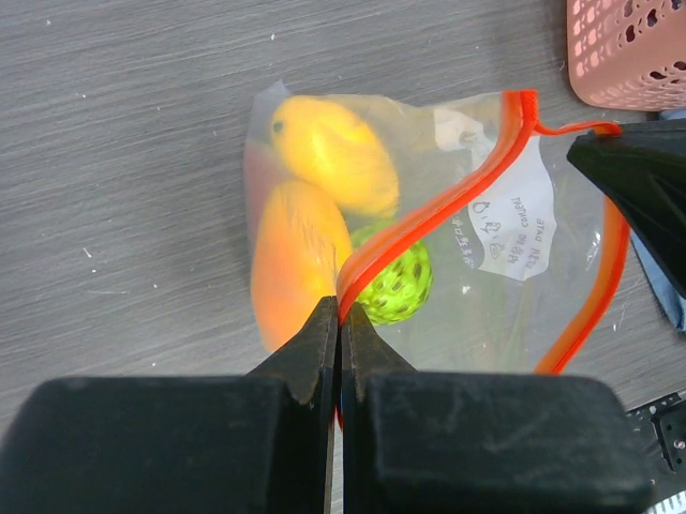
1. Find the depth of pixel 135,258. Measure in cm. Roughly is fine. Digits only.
39
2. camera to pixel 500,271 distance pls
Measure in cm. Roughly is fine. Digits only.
45
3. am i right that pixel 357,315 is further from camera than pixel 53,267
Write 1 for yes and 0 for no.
0
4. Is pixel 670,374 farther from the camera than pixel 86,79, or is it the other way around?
pixel 670,374
